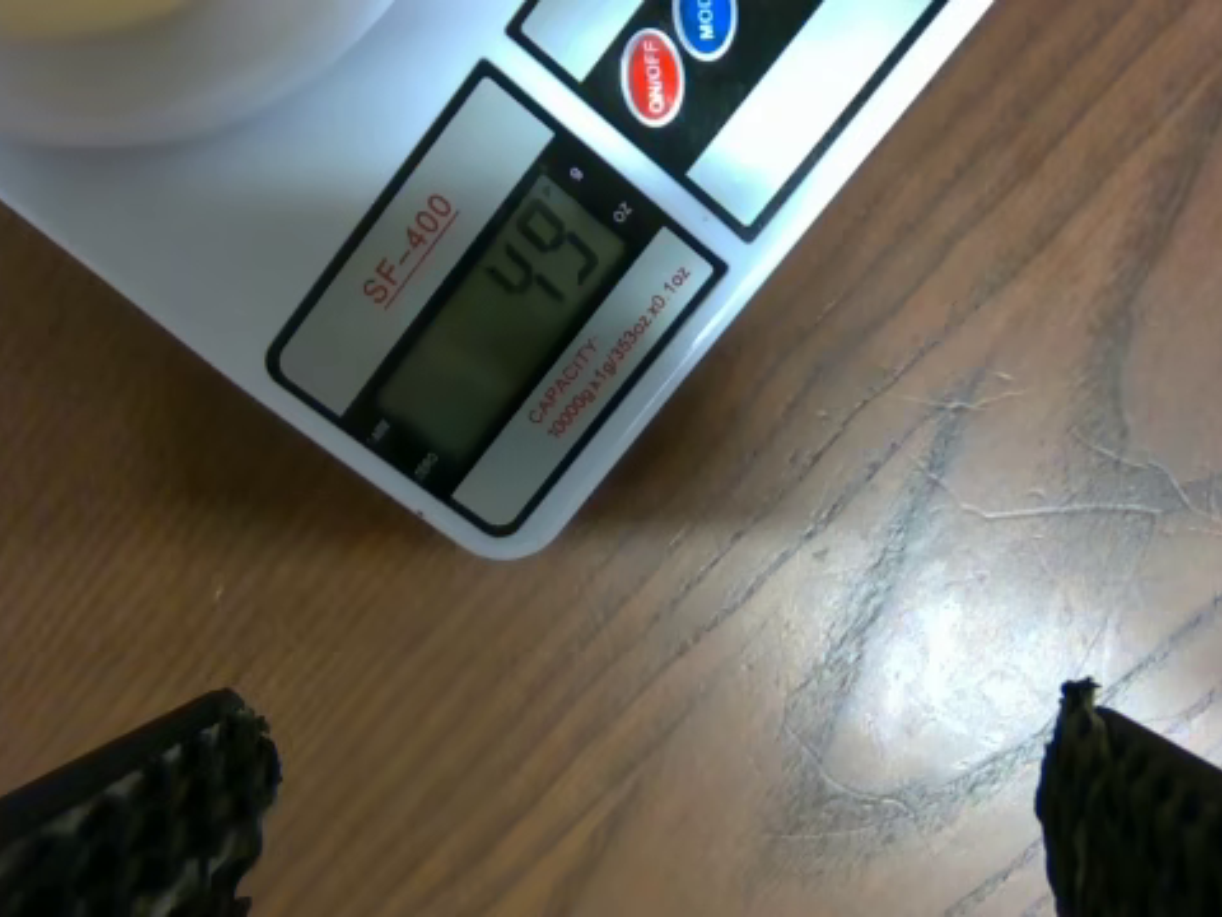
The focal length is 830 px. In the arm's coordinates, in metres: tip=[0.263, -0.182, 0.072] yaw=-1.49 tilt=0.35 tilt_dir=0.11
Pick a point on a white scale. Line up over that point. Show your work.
White scale: at (459, 253)
Where the gripper would land: (664, 574)
Error right in the image ≈ -0.037 m
Error up in the image ≈ 0.064 m
Image right, in the arm's axes = (cos(yaw), sin(yaw)) = (cos(-1.49), sin(-1.49)) = (0.081, -0.997)
Image up, in the arm's axes = (-sin(yaw), cos(yaw)) = (0.997, 0.081)
Move = error right × image right + error up × image up = -0.037 × (0.081, -0.997) + 0.064 × (0.997, 0.081) = (0.061, 0.042) m
Target = tip + move = (0.263, -0.182) + (0.061, 0.042) = (0.324, -0.140) m
Distance to move = √(0.061² + 0.042²) = 0.074 m
Lined up before moving (within 0.02 m)? 0.074 ≥ 0.02, so no
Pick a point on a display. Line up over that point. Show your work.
Display: at (464, 373)
Where the gripper would land: (664, 574)
Error right in the image ≈ -0.038 m
Error up in the image ≈ 0.043 m
Image right, in the arm's axes = (cos(yaw), sin(yaw)) = (cos(-1.49), sin(-1.49)) = (0.081, -0.997)
Image up, in the arm's axes = (-sin(yaw), cos(yaw)) = (0.997, 0.081)
Move = error right × image right + error up × image up = -0.038 × (0.081, -0.997) + 0.043 × (0.997, 0.081) = (0.040, 0.041) m
Target = tip + move = (0.263, -0.182) + (0.040, 0.041) = (0.303, -0.141) m
Distance to move = √(0.040² + 0.041²) = 0.057 m
Lined up before moving (within 0.02 m)? 0.057 ≥ 0.02, so no
